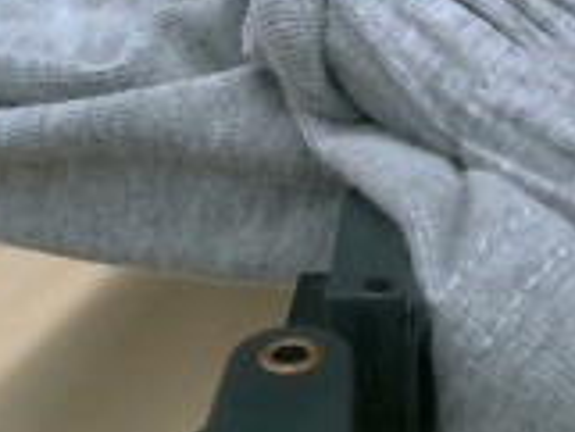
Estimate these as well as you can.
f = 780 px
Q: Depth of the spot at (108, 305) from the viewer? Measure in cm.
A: roughly 24.7 cm
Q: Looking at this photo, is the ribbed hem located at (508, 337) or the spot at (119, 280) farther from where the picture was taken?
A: the spot at (119, 280)
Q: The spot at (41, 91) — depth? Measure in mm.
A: roughly 133 mm
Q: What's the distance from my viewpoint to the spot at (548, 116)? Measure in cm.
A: roughly 9.2 cm
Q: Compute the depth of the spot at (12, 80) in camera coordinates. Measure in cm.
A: roughly 13.3 cm
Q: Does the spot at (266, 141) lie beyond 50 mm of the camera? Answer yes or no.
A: yes
